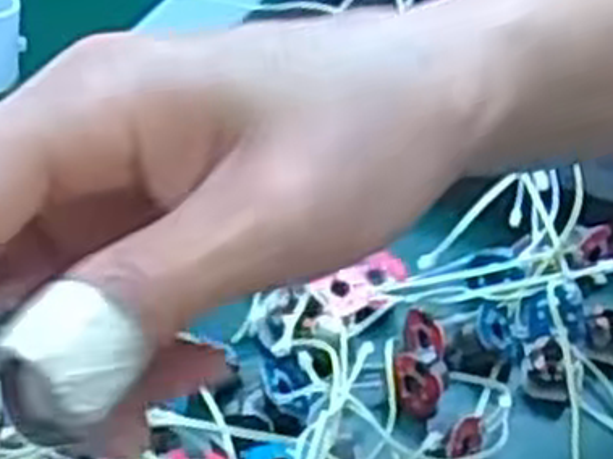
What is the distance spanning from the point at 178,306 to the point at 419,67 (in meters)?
0.062

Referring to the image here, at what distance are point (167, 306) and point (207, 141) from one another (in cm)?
2.9

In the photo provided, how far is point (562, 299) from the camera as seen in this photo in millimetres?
427

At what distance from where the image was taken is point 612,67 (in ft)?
0.911

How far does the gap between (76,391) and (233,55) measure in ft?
0.208

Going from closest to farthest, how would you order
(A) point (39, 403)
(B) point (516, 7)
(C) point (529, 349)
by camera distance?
(A) point (39, 403) → (B) point (516, 7) → (C) point (529, 349)

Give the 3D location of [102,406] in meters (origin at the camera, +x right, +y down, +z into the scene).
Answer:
(-0.033, 0.029, 0.205)

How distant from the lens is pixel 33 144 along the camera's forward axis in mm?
201

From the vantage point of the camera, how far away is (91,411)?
20.4cm

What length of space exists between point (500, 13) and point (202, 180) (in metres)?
0.075

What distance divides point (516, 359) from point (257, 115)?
9.05 inches

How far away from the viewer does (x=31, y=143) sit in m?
0.201

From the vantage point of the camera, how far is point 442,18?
24.4cm

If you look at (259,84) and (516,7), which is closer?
(259,84)

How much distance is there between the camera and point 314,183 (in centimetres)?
21.2

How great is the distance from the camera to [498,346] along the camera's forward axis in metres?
0.418

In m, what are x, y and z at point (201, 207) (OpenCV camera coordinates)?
(-0.018, -0.004, 0.215)

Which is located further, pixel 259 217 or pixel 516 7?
pixel 516 7

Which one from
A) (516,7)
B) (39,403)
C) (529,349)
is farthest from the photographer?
(529,349)

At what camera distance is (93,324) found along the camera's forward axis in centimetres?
20.4

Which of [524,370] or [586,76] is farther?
[524,370]

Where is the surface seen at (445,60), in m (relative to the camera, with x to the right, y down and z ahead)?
(0.026, -0.031, 0.232)

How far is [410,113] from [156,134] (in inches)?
1.78
